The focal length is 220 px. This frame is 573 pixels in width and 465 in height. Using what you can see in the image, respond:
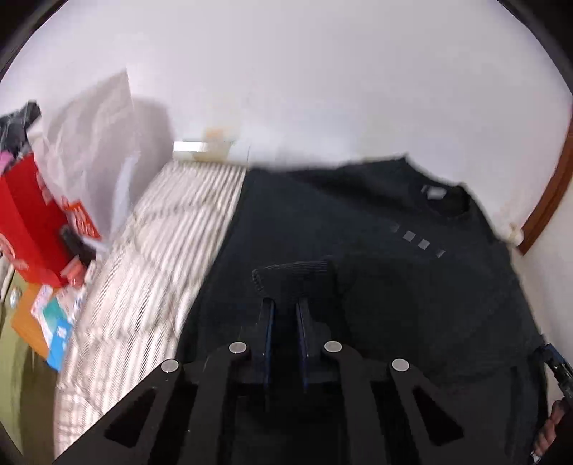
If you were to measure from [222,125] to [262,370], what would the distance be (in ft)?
1.132

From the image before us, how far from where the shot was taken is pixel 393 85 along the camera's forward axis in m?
0.240

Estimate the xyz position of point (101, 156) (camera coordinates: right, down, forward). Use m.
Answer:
(-0.267, -0.136, 0.224)

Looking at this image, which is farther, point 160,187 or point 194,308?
point 160,187

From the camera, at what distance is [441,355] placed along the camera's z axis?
0.142 m

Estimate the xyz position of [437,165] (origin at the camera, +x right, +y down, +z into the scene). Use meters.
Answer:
(0.294, -0.156, 0.323)

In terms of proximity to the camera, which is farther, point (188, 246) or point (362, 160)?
point (362, 160)

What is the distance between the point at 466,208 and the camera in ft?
0.980

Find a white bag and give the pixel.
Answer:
(94, 136)

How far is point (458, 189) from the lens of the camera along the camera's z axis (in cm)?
30.0

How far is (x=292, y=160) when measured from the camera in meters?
0.304

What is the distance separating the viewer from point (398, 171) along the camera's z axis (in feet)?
0.925

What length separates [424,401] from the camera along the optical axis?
48 mm

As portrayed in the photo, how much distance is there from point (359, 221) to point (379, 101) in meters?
0.207

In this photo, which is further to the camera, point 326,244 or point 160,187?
point 160,187

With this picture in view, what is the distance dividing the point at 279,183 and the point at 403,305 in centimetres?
18.4

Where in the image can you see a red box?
(29, 229)

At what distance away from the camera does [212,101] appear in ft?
0.904

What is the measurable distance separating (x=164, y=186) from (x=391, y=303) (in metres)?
0.304
